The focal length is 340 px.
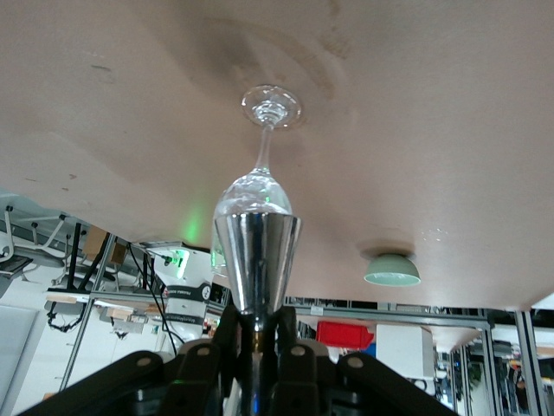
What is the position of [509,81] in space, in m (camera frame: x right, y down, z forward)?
(0.217, -0.122, 0.314)

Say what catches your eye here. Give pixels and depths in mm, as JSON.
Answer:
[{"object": "cup", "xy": [257, 255], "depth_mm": 141}]

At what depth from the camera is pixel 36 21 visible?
12.28 inches

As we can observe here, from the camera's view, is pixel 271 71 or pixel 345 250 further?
pixel 345 250

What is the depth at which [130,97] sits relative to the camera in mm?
397

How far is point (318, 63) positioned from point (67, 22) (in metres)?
0.239

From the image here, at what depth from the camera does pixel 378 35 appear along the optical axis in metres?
0.286

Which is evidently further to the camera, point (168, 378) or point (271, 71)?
point (271, 71)

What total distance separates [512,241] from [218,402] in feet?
2.431

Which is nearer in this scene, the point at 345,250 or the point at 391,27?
the point at 391,27

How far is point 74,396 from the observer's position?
9.5 cm

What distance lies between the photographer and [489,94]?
13.02 inches

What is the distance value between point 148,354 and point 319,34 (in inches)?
11.11

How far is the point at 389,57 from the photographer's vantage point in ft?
1.003

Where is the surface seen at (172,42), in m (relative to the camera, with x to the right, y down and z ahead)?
(-0.102, -0.161, 0.318)

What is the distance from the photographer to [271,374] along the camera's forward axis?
0.135 meters

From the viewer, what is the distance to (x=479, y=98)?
33.7cm

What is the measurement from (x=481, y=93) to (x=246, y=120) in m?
0.256
